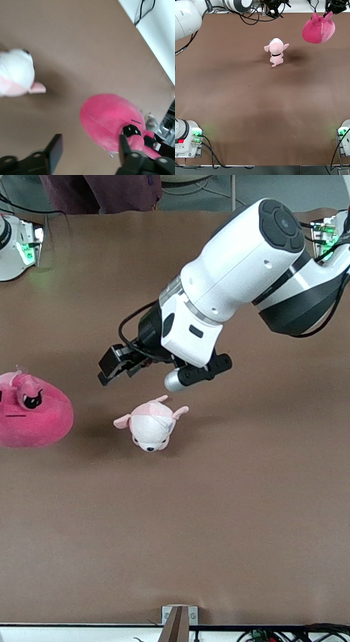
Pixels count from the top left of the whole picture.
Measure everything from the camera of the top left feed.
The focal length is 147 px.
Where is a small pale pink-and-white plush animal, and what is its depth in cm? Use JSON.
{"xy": [9, 72], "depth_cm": 30.2}
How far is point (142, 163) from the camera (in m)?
0.107
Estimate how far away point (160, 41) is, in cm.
84.5
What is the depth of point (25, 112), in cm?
50.3
